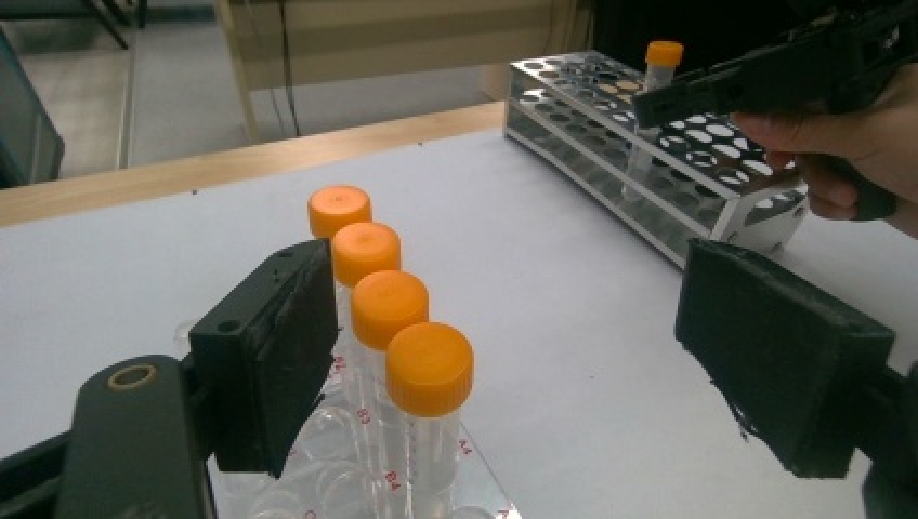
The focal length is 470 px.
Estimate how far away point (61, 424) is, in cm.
21.8
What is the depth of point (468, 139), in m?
0.466
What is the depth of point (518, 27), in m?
1.634
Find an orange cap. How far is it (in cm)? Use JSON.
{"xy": [429, 355], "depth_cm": 10.9}
